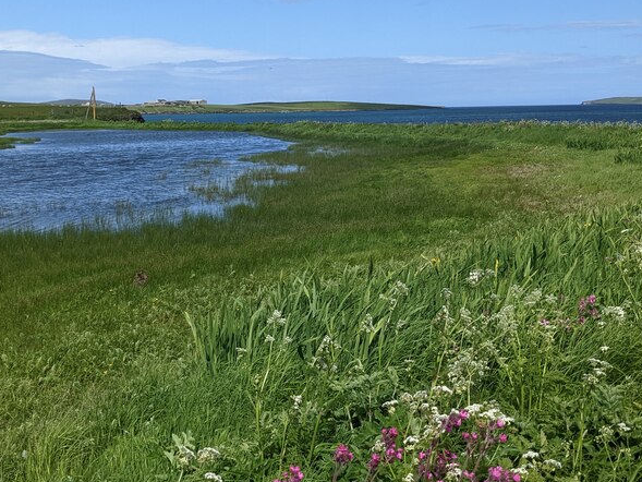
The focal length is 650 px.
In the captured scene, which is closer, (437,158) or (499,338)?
(499,338)

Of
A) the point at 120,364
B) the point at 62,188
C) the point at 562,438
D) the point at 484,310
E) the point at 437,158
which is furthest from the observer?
the point at 437,158

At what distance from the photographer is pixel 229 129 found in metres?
78.0

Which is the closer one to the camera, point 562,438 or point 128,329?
point 562,438

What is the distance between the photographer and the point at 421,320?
21.6ft

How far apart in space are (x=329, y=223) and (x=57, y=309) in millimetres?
9695

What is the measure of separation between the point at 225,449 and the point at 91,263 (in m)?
11.3

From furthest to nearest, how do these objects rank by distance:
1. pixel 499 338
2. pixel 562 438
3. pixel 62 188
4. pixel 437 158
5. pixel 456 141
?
pixel 456 141 → pixel 437 158 → pixel 62 188 → pixel 499 338 → pixel 562 438

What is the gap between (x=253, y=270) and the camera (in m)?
13.6

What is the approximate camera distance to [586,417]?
4.53 meters

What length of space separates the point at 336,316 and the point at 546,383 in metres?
2.26

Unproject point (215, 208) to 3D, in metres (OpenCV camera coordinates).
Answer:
(-3.73, -1.13, 22.74)

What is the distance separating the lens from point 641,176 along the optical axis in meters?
23.7

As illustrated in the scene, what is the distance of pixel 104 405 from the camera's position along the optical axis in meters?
6.29

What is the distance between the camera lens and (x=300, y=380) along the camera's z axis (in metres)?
5.73

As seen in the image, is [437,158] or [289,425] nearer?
[289,425]

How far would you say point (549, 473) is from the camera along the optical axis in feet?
11.9

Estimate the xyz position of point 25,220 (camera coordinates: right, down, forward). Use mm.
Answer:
(-9555, -648, 20608)

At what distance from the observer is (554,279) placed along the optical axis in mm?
7610

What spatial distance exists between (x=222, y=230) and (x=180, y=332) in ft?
28.4

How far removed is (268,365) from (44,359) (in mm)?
4335

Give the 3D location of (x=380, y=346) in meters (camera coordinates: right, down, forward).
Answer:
(0.52, 0.93, 5.79)

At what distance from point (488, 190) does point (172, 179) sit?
1566cm
